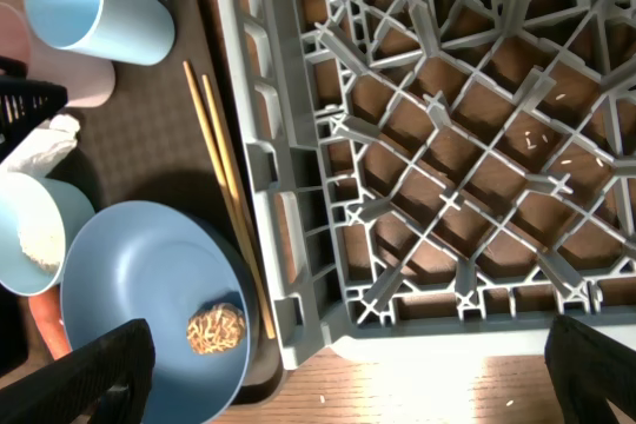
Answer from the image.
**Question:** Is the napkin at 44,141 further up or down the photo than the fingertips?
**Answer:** The napkin at 44,141 is further up in the photo.

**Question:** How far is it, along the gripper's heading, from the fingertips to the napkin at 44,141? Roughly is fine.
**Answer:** Something like 30 cm.

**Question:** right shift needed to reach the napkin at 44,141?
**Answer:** nope

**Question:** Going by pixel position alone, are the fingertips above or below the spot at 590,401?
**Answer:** The fingertips appear above the spot at 590,401 in the photo.

